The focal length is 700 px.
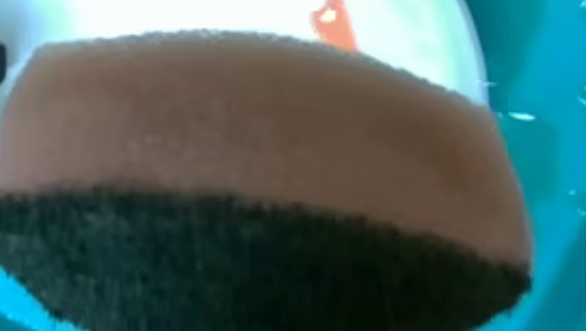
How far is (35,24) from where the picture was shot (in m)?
0.260

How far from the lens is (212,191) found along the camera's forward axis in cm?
6.1

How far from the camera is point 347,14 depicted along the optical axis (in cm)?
24.4

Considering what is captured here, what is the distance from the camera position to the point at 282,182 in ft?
0.204

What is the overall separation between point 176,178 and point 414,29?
192 millimetres

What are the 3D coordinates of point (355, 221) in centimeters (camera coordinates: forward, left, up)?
(6.4, -0.5, -0.5)

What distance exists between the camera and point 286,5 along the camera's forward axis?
0.807 ft

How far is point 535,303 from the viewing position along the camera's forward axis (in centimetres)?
26.4

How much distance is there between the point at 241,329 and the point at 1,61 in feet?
0.704

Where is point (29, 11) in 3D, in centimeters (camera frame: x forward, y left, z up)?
(25.7, 10.2, 5.9)

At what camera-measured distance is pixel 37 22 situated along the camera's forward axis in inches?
10.24

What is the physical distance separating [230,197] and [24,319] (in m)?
0.279

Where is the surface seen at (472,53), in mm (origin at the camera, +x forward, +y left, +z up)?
(231, -57, 37)

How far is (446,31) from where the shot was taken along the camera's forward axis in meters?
0.234

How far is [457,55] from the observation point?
234 millimetres
